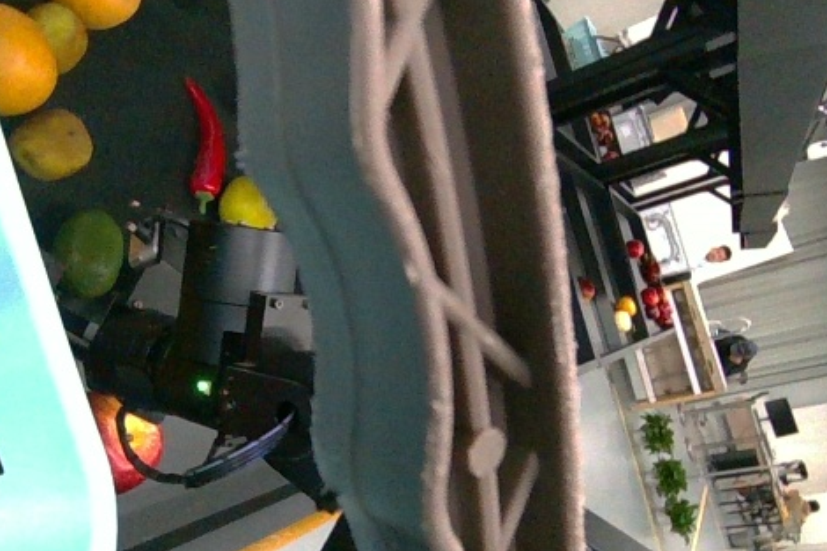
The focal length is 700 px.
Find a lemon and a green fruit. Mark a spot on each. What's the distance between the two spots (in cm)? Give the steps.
Lemon: at (243, 206), depth: about 74.0 cm
Green fruit: at (92, 240), depth: about 55.2 cm
Difference in the image plane: about 10.1 cm
Depth difference = 74.0 - 55.2 = 18.8 cm
Total distance = sqrt(difference in the image plane^2 + depth difference^2) = sqrt(10.1^2 + 18.8^2) = 21.3 cm
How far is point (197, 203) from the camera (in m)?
0.73
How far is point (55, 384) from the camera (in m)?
0.22
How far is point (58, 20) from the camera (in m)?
0.59
